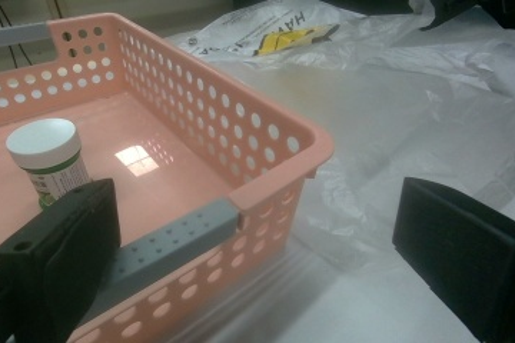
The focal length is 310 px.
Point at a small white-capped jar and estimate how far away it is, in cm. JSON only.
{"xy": [43, 143], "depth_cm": 18.8}
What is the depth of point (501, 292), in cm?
6.1
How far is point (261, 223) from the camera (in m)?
0.15
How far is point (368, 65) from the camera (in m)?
0.40
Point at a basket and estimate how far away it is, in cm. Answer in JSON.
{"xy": [209, 142], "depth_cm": 23.9}
